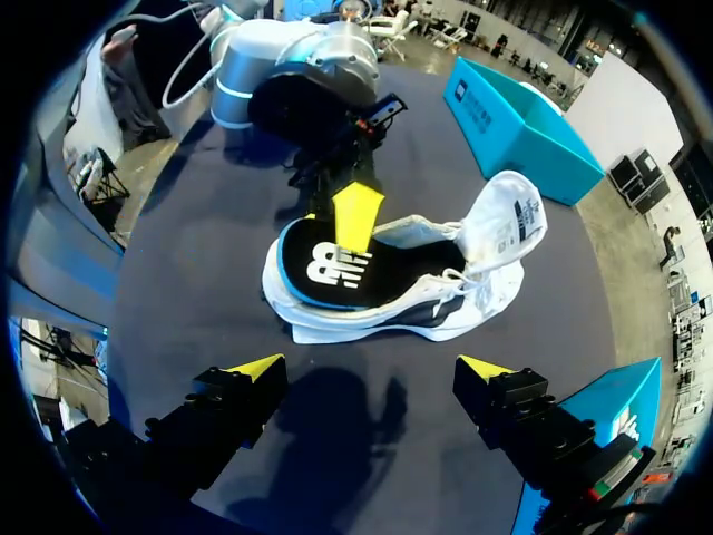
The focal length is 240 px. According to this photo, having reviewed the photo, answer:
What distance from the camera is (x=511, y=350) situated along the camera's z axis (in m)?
0.26

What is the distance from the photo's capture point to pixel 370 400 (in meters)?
0.22

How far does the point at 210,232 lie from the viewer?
0.27 metres

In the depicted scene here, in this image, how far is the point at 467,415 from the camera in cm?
22.6

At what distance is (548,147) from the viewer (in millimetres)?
274

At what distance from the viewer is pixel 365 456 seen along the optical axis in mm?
196

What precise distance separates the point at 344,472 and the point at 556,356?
1.115ft

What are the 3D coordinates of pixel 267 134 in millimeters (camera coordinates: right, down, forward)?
(-194, -260, 350)

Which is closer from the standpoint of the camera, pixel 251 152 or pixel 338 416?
pixel 338 416

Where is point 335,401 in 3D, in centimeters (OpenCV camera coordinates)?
(-3.8, 13.3, 21.7)

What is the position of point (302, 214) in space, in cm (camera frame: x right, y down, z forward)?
(-9.1, -7.8, 29.2)

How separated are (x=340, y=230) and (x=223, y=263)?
200mm

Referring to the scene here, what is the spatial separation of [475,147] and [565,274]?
0.31 m

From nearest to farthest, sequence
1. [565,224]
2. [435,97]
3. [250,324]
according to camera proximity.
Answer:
[250,324] → [565,224] → [435,97]

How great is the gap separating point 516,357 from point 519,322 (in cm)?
5.0

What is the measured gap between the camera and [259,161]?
1.054 feet

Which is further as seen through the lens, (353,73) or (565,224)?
(565,224)

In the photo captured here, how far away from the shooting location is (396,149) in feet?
1.21

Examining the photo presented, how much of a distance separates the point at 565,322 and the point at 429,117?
0.50 metres

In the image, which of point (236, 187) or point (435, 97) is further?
point (435, 97)

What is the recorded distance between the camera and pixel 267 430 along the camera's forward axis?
0.630 feet

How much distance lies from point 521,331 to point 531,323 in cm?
2.6

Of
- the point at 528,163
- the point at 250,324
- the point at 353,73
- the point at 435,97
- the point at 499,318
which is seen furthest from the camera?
the point at 435,97
